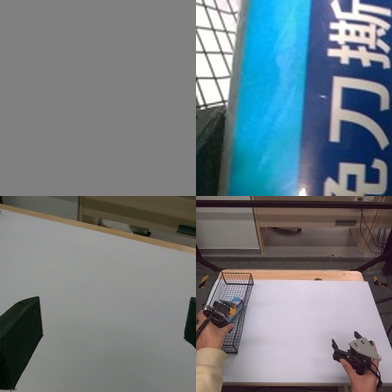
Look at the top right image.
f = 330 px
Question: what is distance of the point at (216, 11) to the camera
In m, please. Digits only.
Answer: 0.195

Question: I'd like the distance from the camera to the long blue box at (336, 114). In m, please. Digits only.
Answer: 0.061

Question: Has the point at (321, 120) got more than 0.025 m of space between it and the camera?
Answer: yes

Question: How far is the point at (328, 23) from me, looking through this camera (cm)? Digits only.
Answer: 6.5

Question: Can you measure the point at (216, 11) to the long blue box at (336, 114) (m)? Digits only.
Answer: 0.154

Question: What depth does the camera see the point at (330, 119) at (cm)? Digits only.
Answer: 6.1

